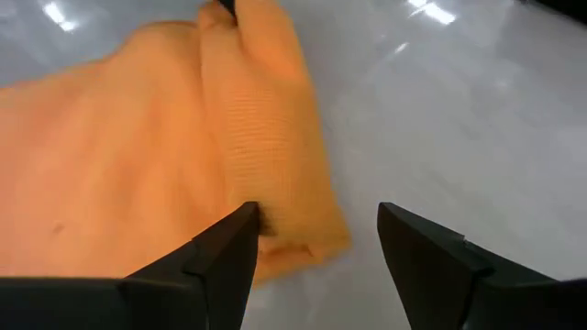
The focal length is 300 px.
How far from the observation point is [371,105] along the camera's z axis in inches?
6.13

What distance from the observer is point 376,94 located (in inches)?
6.22

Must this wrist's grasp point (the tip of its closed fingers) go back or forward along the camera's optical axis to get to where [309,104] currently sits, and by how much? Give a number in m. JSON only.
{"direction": "forward", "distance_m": 0.022}

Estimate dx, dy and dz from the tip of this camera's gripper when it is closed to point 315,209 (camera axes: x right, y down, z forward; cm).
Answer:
(-0.2, -0.3, 0.8)

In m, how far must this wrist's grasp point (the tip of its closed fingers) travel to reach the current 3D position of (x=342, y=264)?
0.031

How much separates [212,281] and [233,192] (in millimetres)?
57

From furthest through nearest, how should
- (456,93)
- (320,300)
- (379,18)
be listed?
(379,18)
(456,93)
(320,300)

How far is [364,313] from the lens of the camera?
0.119 meters

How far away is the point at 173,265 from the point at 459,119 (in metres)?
0.141

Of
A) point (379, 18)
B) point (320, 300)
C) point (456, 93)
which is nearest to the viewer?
point (320, 300)

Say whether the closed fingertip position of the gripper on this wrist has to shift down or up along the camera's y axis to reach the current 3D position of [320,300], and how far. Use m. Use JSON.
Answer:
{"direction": "down", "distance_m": 0.036}

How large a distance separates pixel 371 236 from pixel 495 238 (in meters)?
0.050

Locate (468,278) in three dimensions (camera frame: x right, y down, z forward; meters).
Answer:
(0.037, 0.024, 0.063)

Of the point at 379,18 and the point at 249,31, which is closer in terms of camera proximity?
the point at 249,31

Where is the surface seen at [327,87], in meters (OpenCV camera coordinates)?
(0.018, -0.045, 0.165)

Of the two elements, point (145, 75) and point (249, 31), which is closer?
point (249, 31)

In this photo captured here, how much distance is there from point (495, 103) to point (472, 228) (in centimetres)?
6.5

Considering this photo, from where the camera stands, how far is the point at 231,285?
0.074 m

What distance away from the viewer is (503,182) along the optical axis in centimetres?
12.9

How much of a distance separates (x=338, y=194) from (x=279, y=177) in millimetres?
38

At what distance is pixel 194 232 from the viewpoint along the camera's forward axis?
139 millimetres

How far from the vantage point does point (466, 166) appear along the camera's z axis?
135mm

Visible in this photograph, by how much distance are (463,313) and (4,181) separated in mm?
222

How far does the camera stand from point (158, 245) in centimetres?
14.0

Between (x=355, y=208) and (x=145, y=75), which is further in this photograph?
(x=145, y=75)

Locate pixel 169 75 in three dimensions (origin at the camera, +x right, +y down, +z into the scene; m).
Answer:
(-0.073, -0.053, 0.170)

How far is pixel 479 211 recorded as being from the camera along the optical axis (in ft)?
0.413
